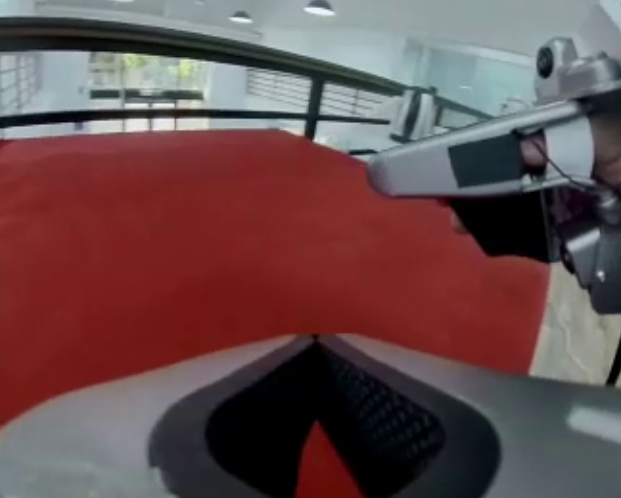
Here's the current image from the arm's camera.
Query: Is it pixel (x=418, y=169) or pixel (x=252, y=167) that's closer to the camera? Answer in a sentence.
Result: Between pixel (x=418, y=169) and pixel (x=252, y=167), the one closer to the camera is pixel (x=418, y=169).
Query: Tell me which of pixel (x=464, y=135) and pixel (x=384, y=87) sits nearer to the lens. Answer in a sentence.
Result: Between pixel (x=464, y=135) and pixel (x=384, y=87), the one closer to the camera is pixel (x=464, y=135).
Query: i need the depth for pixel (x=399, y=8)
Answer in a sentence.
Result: The distance from the camera to pixel (x=399, y=8) is 4248 mm.
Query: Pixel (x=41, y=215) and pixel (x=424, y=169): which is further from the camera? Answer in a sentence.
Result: Of pixel (x=41, y=215) and pixel (x=424, y=169), the camera is farther from pixel (x=41, y=215).
